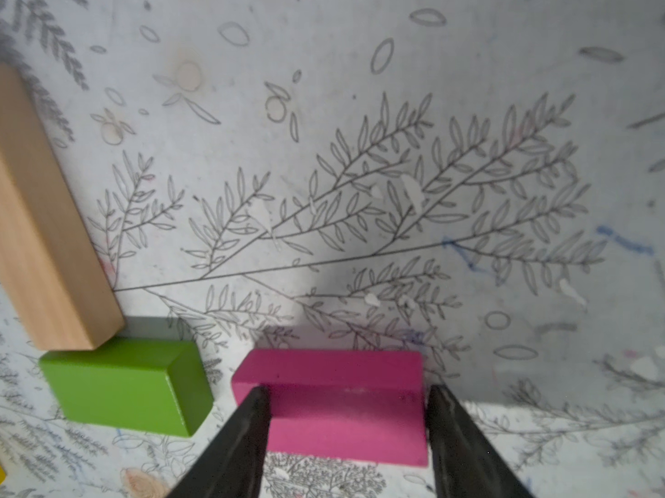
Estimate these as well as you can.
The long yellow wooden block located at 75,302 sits 10.5 cm from the camera.
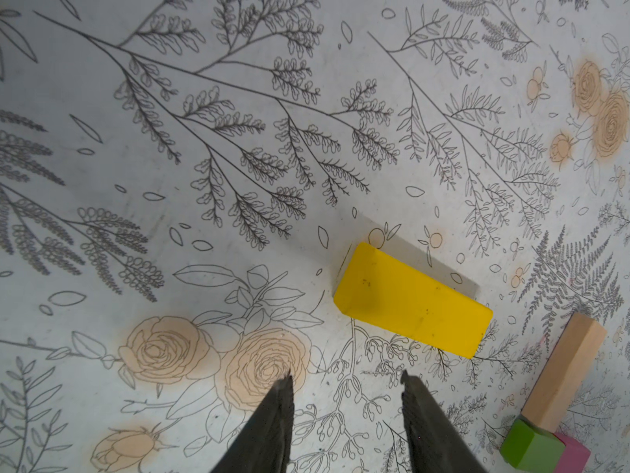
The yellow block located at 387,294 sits 11.7 cm from the camera.
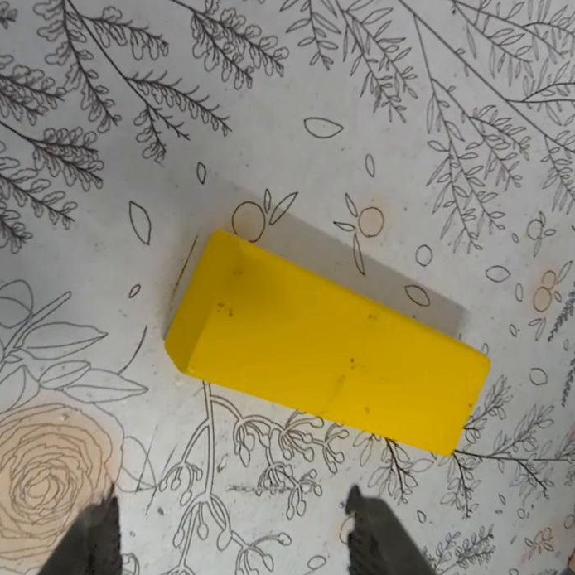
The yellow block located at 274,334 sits 12.6 cm from the camera.
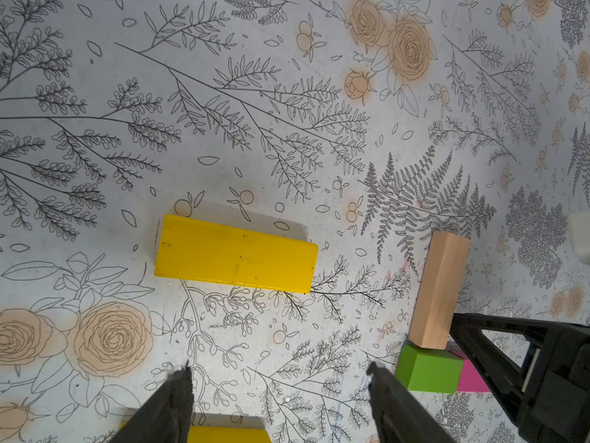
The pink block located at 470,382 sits 23.4 cm from the camera.
